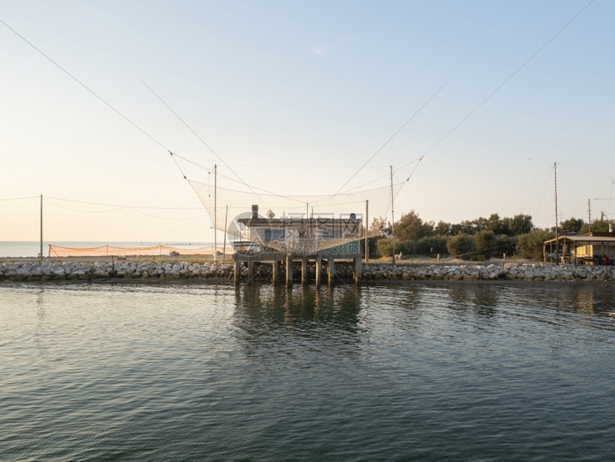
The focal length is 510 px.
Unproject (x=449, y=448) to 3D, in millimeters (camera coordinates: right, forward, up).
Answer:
(2577, 9254, -3945)

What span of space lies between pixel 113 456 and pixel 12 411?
3.73m

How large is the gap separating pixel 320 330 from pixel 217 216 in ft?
98.9

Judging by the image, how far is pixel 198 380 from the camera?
13399 millimetres

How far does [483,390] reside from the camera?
12782mm

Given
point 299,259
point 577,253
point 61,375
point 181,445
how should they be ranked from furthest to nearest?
point 577,253
point 299,259
point 61,375
point 181,445

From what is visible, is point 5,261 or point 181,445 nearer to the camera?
point 181,445

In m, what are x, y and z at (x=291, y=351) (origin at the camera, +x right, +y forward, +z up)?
(-0.54, 17.17, -4.07)

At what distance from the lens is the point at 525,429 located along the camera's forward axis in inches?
401

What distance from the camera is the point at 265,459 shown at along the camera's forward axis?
858 cm

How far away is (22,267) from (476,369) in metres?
48.2

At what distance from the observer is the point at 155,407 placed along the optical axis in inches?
437

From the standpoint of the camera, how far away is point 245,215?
4592 centimetres

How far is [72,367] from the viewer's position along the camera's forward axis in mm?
14517

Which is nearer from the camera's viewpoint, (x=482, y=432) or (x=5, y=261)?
(x=482, y=432)

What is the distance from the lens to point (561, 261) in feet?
187

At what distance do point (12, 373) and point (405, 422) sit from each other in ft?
35.2

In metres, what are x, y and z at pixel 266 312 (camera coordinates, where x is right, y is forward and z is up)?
(-2.23, 27.10, -4.35)

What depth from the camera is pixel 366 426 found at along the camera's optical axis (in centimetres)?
1021

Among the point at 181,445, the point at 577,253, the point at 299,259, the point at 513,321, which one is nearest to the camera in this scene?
the point at 181,445

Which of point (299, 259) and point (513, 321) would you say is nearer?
point (513, 321)

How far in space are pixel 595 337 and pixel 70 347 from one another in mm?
19988

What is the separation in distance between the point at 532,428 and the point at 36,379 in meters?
12.1
